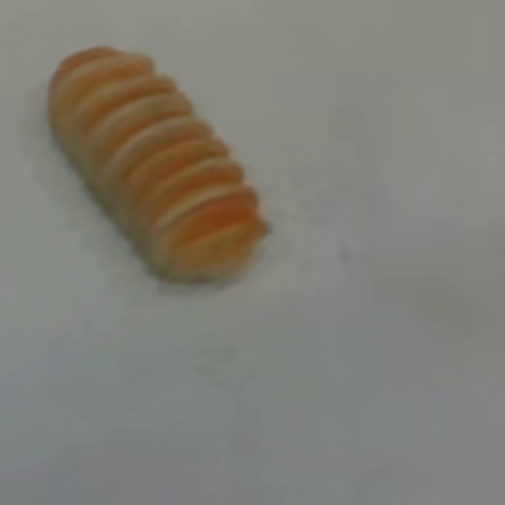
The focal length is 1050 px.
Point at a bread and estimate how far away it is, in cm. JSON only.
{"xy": [158, 163], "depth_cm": 48.7}
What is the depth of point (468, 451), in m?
0.46
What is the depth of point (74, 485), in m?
0.46
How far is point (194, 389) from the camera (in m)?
0.48
